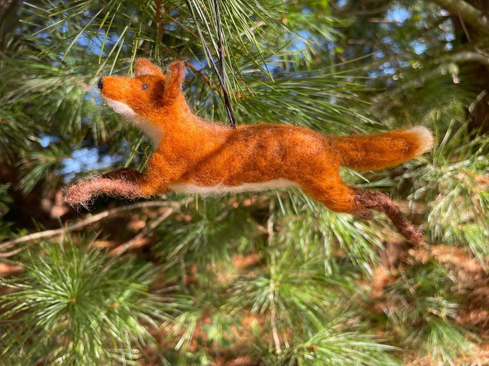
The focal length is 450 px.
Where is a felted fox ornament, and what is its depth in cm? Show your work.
Pixel: (242, 152)
Endpoints: (107, 101), (428, 149)
Size in pixels = √((428 − 107)² + (149 − 101)²) = 325 px
True size ≈ 14.0 cm
Distance = focal length × true size / size in pixels = 450 × 14.0 / 325 = 19.4 cm
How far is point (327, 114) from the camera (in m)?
0.264
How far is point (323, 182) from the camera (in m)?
0.192
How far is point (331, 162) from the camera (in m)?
0.193
